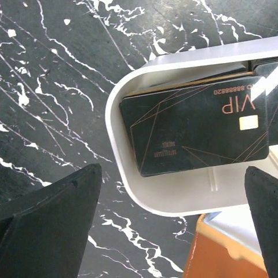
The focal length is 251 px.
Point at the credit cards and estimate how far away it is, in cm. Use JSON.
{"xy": [195, 127], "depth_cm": 15.5}
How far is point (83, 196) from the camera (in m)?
0.122
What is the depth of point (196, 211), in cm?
17.2
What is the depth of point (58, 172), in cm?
25.9
